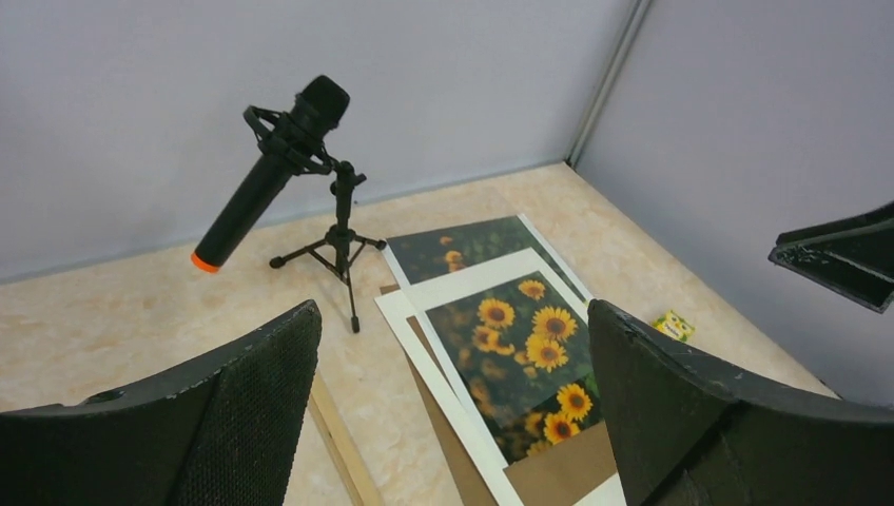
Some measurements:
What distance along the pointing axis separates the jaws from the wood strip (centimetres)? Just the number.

6.5

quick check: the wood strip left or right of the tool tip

left

